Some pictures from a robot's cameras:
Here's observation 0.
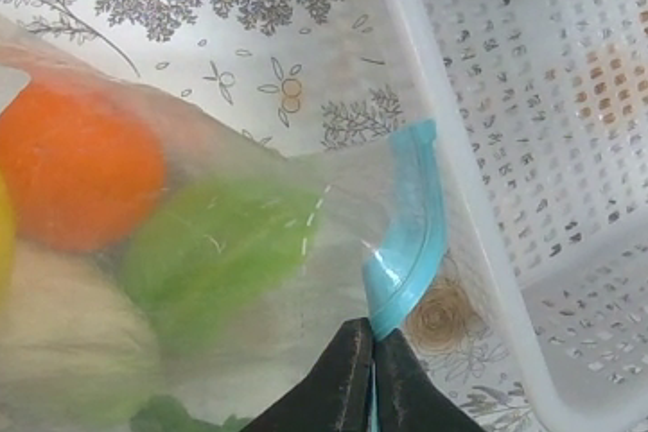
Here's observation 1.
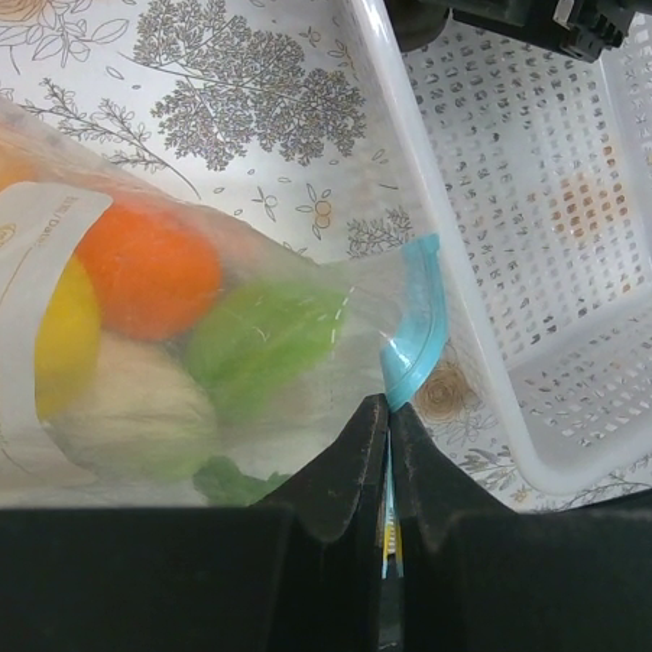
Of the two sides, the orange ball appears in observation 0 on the left.
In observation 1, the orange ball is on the left.
